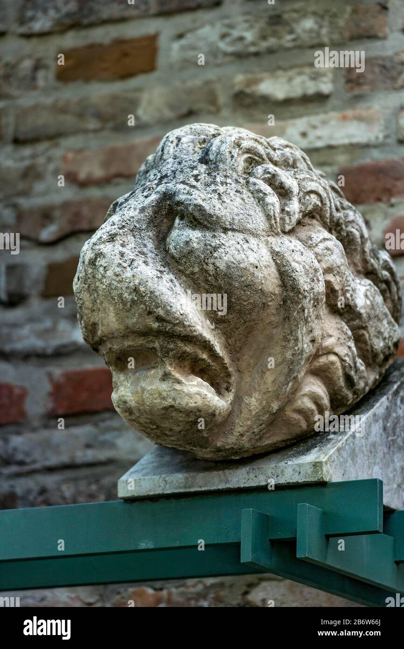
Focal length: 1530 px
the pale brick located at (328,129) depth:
276 cm
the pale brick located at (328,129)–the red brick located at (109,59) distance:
47 cm
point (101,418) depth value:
278 cm
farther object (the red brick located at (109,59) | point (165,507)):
The red brick located at (109,59)
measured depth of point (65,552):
209 cm
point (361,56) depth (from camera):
276 cm
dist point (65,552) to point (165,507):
15 cm
